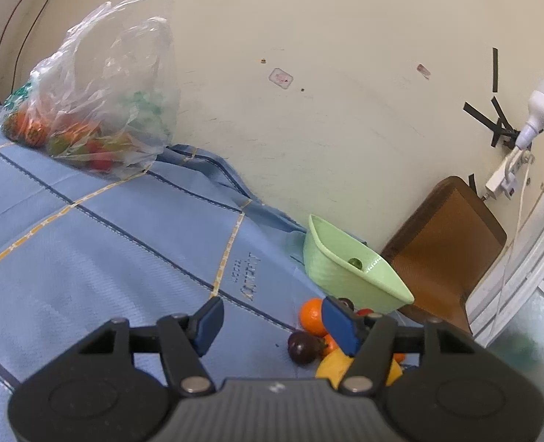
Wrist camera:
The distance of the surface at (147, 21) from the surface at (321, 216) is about 16.7 inches.
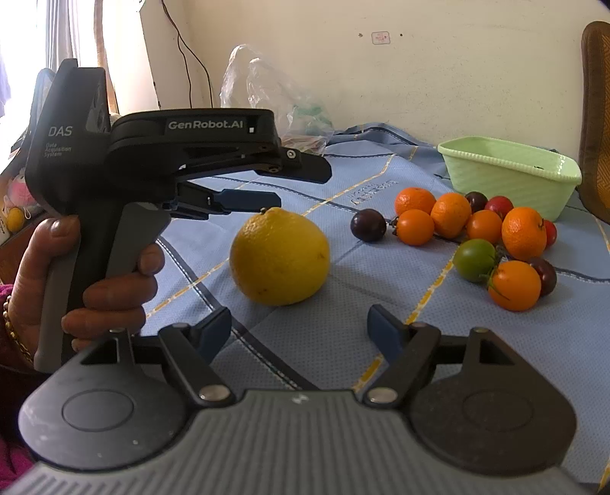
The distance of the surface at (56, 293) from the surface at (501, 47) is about 22.3 inches.
